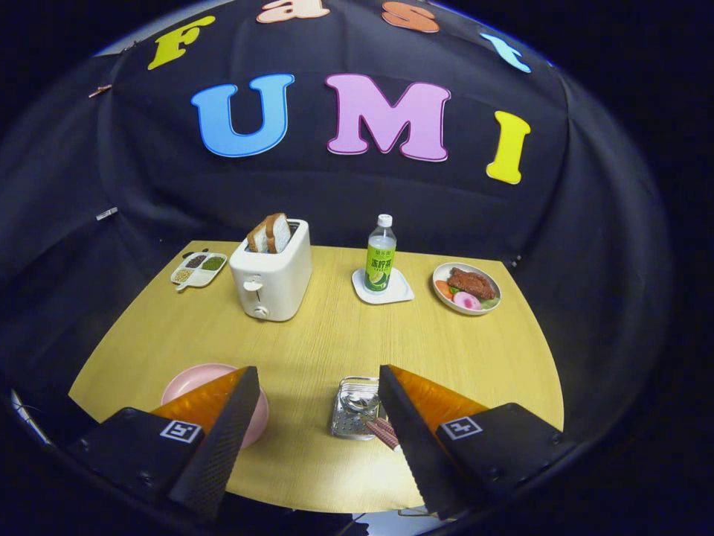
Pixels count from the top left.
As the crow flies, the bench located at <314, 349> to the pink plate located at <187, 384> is 26.5 centimeters.
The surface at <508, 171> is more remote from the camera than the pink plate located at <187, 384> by 31.6 centimeters.
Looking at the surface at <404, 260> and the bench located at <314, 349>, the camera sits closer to the bench located at <314, 349>.
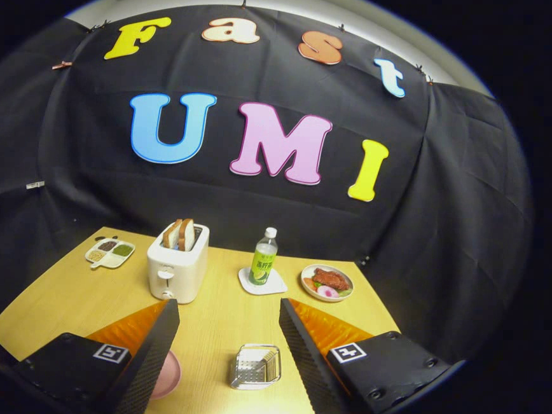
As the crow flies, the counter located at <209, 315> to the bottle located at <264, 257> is 23.1 centimeters.
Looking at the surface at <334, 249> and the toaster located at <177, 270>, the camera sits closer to the toaster located at <177, 270>.
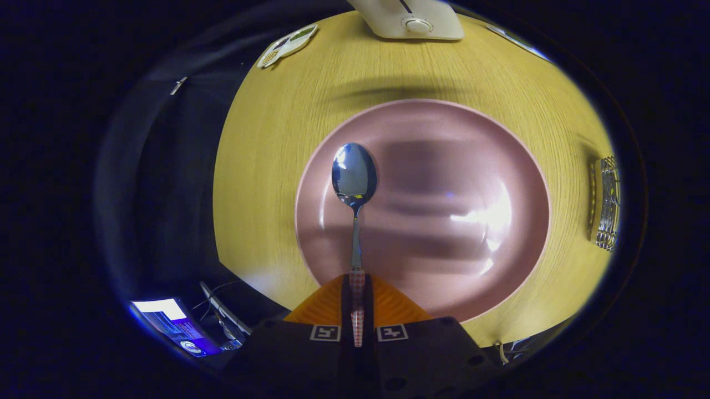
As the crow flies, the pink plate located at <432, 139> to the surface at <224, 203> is 38.0 centimeters.
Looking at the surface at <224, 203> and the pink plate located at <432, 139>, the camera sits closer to the pink plate located at <432, 139>.
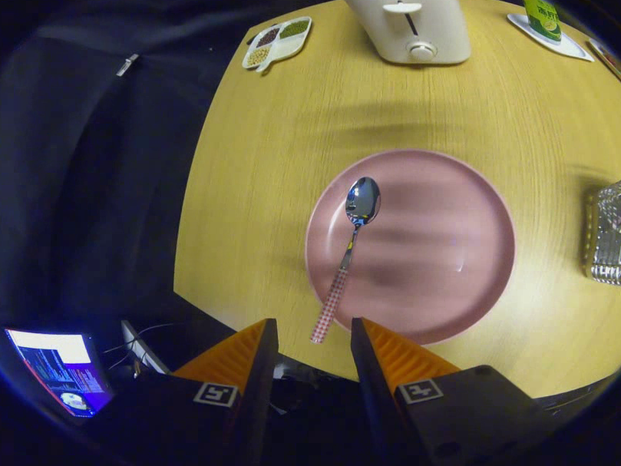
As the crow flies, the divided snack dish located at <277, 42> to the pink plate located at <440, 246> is 51.7 centimeters.
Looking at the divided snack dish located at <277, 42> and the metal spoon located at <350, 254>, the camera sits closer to the metal spoon.
